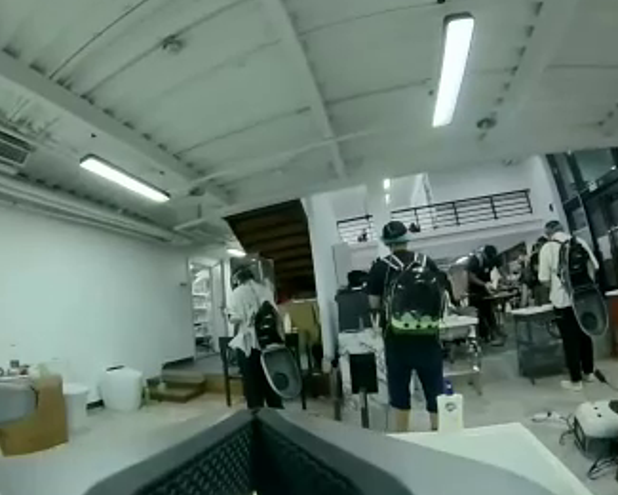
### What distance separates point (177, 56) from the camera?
5.4 feet

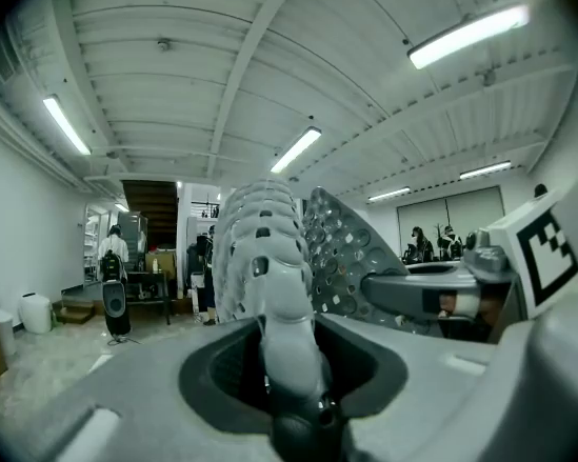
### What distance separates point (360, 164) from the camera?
9.7 feet

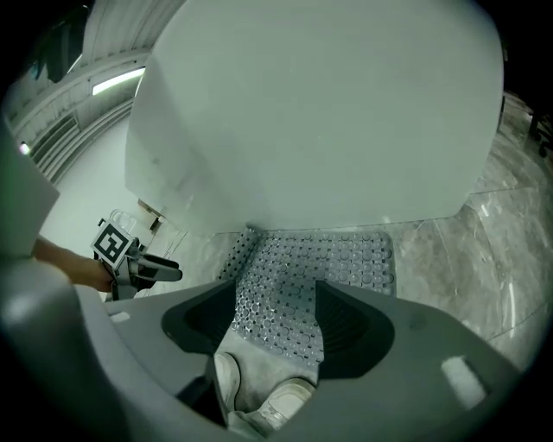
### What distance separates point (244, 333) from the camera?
1.0 feet

